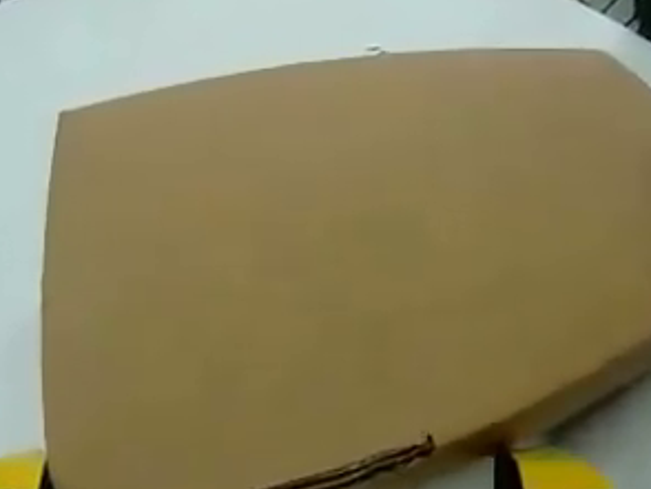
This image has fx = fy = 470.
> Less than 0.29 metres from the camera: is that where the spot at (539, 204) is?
Yes
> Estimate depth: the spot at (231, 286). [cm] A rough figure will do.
11
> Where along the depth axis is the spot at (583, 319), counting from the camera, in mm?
108
